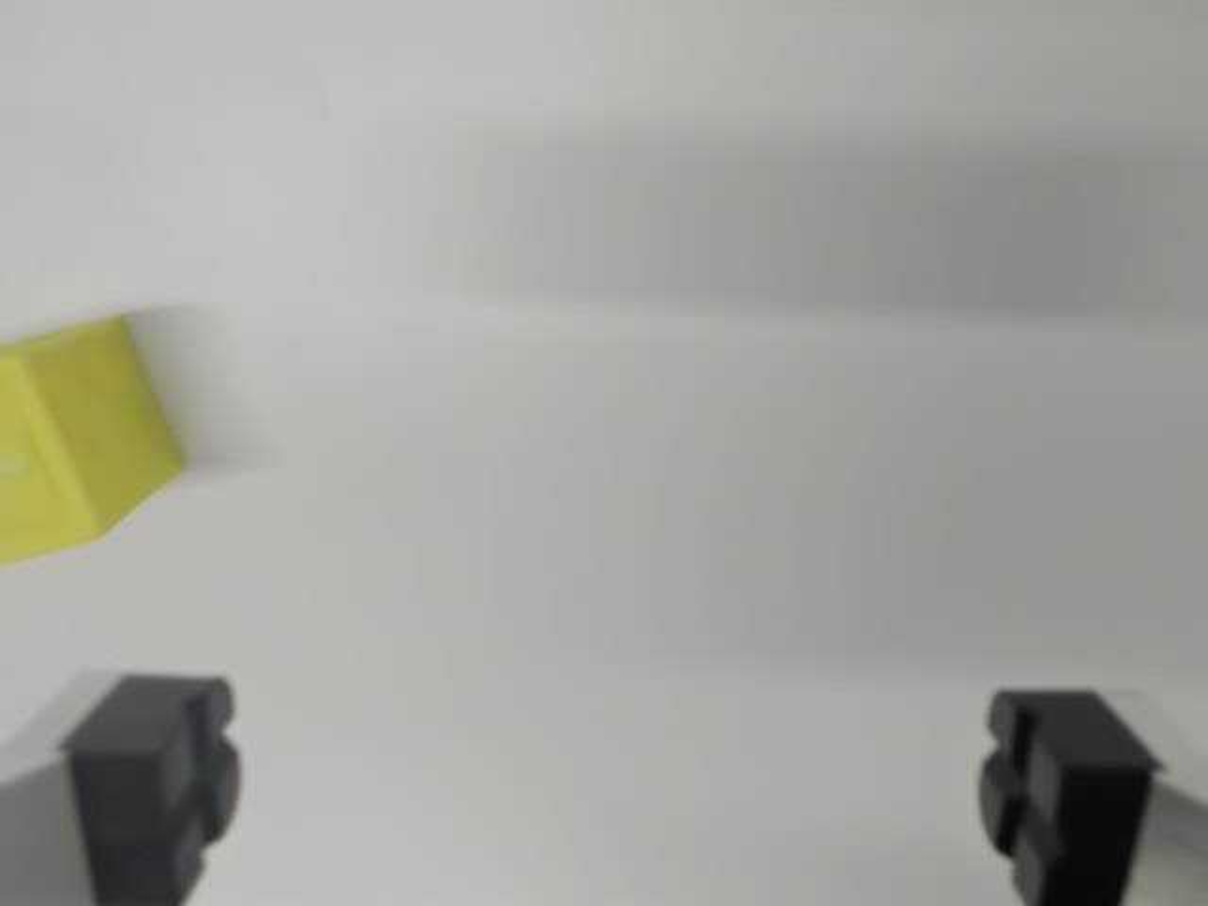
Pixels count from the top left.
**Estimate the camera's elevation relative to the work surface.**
About 0.292 meters

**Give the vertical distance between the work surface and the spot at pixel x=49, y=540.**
About 0.053 meters

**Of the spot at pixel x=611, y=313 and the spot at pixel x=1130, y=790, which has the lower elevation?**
The spot at pixel x=611, y=313

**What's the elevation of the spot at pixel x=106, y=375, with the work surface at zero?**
About 0.017 meters

